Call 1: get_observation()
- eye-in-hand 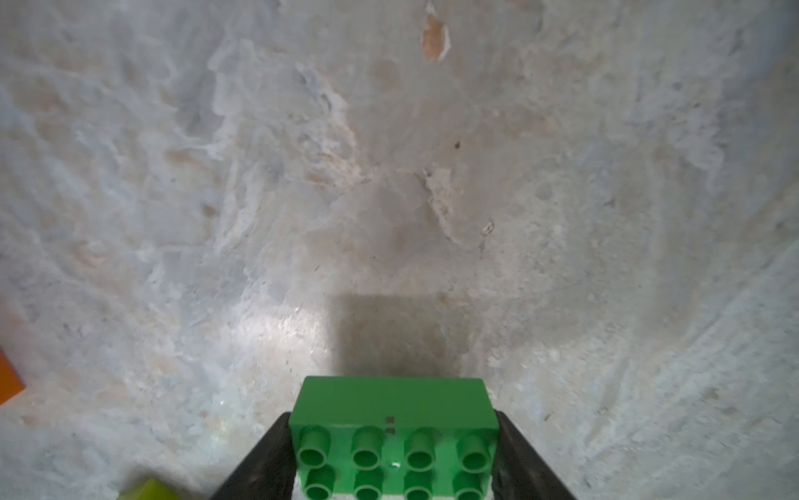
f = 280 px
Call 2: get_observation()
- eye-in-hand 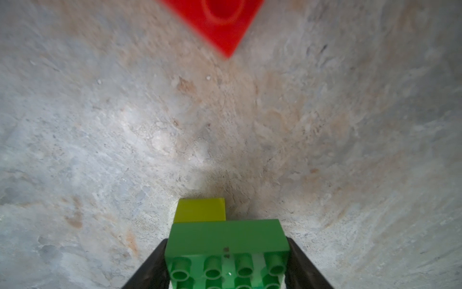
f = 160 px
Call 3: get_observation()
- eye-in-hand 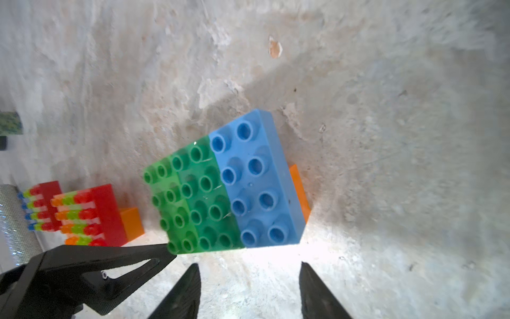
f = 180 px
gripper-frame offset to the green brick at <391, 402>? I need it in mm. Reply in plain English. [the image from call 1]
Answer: Relative to the jaws and in their own frame, the green brick at <391, 402> is 1 millimeter to the right, 14 millimeters up and 3 millimeters back.
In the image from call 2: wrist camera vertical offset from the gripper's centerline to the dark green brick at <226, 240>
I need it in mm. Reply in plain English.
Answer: In the wrist camera image, the vertical offset of the dark green brick at <226, 240> from the gripper's pointing line is 16 millimeters up.
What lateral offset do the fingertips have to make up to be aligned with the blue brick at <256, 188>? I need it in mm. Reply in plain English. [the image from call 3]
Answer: The lateral move that lines the hand up with the blue brick at <256, 188> is 4 millimeters to the right.
